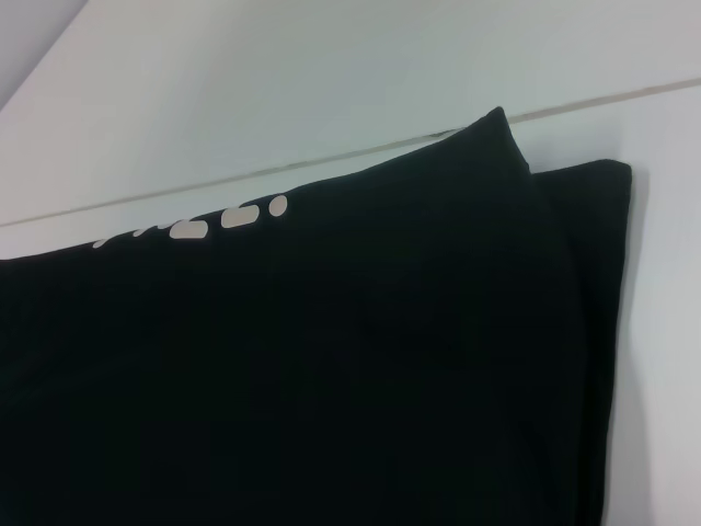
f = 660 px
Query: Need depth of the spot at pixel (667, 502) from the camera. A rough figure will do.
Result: 0.22 m
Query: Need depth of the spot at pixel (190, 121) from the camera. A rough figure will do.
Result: 0.59 m
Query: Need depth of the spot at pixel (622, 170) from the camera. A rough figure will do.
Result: 0.31 m
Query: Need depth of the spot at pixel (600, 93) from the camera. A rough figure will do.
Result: 0.36 m
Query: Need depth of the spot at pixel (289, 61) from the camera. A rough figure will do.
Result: 0.57 m
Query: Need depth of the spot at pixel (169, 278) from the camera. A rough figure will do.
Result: 0.43 m
